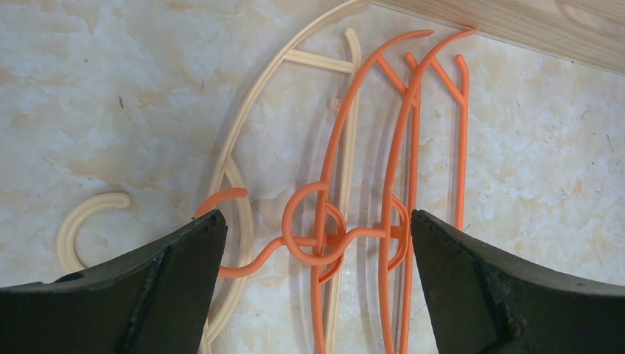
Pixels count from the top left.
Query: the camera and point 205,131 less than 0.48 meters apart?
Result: yes
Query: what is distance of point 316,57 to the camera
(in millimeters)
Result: 253 millimeters
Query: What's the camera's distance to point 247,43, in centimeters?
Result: 24.7 centimeters
